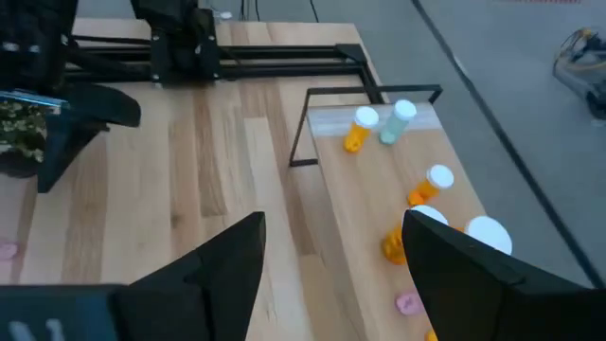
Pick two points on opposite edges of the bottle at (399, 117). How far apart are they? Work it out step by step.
True size ≈ 6.3 cm
Endpoints: (382, 142), (410, 102)
Size in pixels = √((410 - 382)² + (142 - 102)²) = 49 px
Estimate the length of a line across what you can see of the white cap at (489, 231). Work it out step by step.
True size ≈ 4.5 cm
Endpoints: (469, 221), (511, 242)
Size in pixels = √((511 - 469)² + (242 - 221)²) = 47 px
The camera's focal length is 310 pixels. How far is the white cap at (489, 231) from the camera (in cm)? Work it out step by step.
Depth = focal length × true size / size in pixels = 310 × 4.5 / 47 = 29.7 cm
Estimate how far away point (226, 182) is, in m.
0.501
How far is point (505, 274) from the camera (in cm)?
6.2
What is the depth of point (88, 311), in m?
0.035
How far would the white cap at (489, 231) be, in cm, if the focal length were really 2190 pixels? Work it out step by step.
Depth = focal length × true size / size in pixels = 2190 × 4.5 / 47 = 209.7 cm
